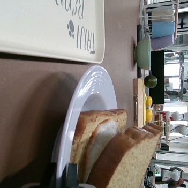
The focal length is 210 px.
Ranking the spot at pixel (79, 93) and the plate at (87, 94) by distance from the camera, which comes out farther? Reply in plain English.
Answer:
Of the two, the spot at pixel (79, 93) and the plate at (87, 94), the farther is the plate at (87, 94).
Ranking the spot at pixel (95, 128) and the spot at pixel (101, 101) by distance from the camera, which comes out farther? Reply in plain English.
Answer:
Of the two, the spot at pixel (95, 128) and the spot at pixel (101, 101), the farther is the spot at pixel (101, 101).
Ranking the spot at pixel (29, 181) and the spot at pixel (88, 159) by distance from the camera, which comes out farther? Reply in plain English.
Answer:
Of the two, the spot at pixel (29, 181) and the spot at pixel (88, 159), the farther is the spot at pixel (88, 159).
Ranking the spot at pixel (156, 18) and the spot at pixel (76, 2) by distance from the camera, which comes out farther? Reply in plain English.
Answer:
Of the two, the spot at pixel (156, 18) and the spot at pixel (76, 2), the farther is the spot at pixel (156, 18).
